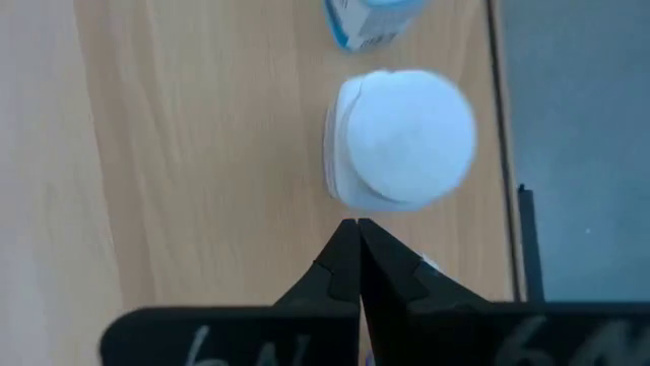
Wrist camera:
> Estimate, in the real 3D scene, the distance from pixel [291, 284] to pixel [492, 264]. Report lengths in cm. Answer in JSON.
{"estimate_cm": 11.5}
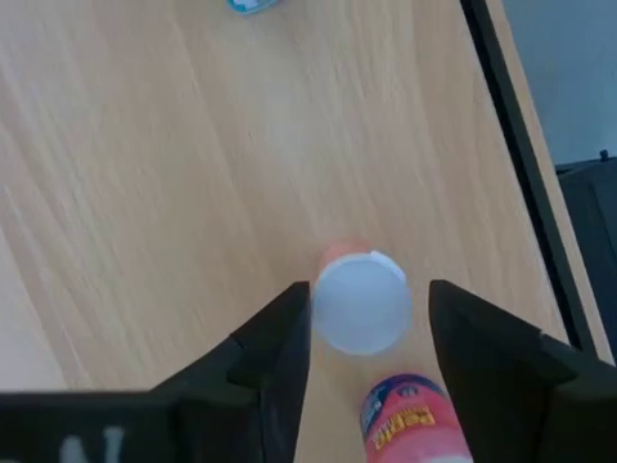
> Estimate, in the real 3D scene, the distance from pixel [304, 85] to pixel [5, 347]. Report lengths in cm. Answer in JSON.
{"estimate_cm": 20.3}
